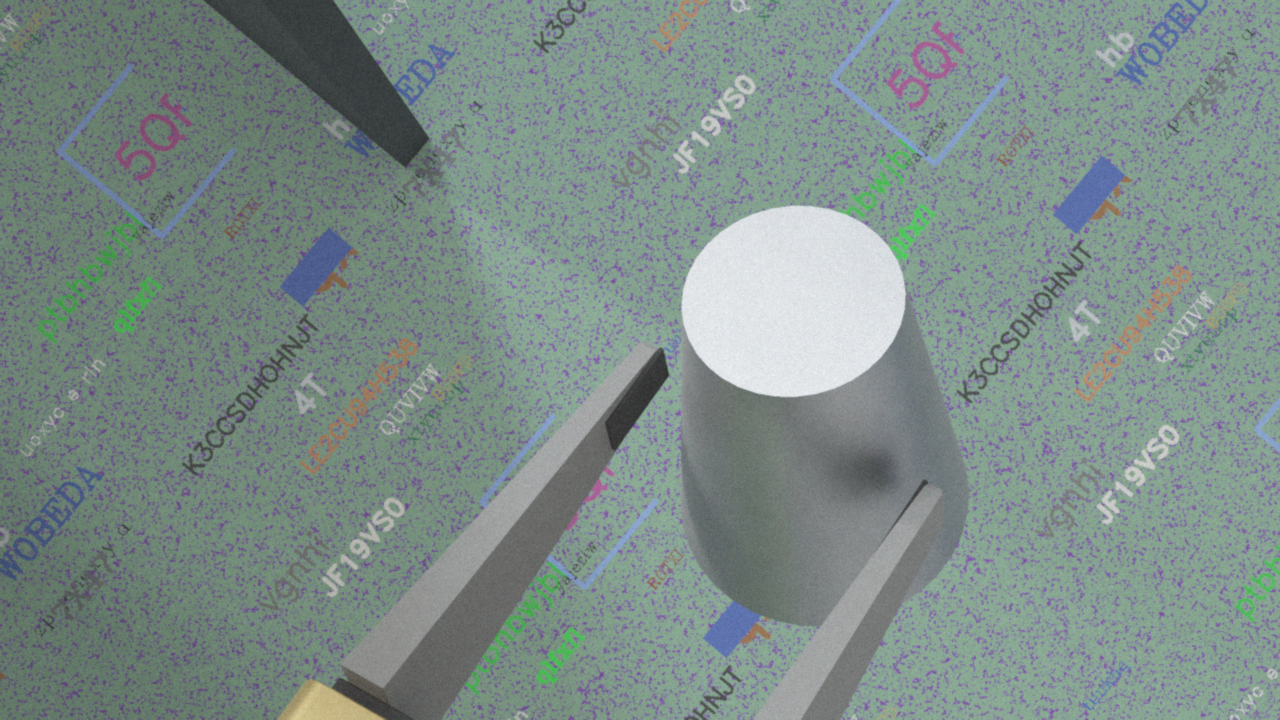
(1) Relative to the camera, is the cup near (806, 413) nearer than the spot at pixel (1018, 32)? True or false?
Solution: True.
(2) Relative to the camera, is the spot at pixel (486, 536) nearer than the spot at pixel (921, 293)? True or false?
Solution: True.
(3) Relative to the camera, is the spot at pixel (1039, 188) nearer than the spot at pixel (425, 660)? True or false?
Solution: False.
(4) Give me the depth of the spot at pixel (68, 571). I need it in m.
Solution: 1.69 m.
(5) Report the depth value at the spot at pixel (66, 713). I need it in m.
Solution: 1.69 m.
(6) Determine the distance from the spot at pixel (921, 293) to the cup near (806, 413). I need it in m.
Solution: 0.95 m.
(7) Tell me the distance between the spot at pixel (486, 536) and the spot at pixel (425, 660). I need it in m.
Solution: 0.03 m.
